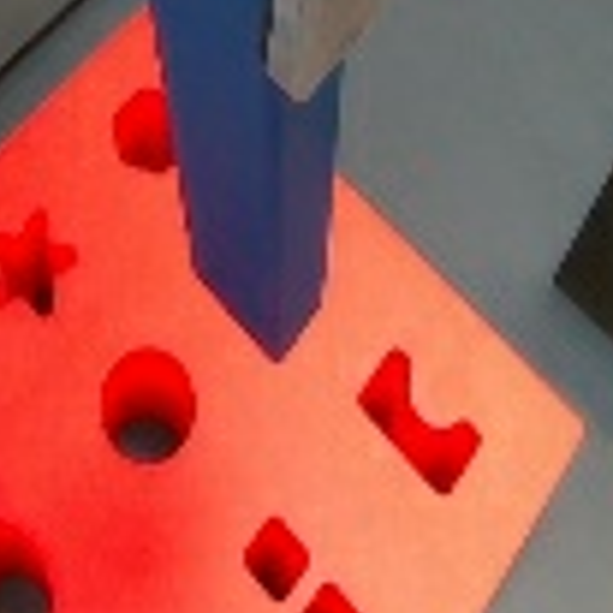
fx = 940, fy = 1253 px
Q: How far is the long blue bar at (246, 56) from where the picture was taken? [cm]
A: Estimated at 16.0 cm.
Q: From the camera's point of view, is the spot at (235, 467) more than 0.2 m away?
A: yes
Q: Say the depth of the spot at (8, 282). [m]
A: 0.378 m, roughly.
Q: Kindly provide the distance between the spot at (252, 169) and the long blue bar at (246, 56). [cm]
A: ~3.2 cm
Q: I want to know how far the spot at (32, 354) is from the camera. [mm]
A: 349 mm, roughly.
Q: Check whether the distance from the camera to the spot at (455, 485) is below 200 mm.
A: no
